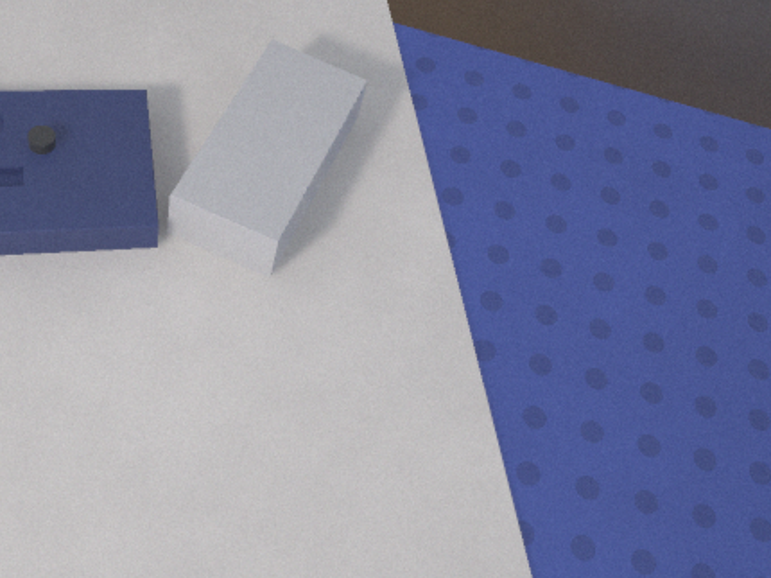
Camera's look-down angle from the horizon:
57 deg
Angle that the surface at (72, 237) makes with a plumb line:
2 deg
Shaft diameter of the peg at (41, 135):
0.5 inches
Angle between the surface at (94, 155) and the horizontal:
0 deg
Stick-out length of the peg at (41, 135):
0.3 inches
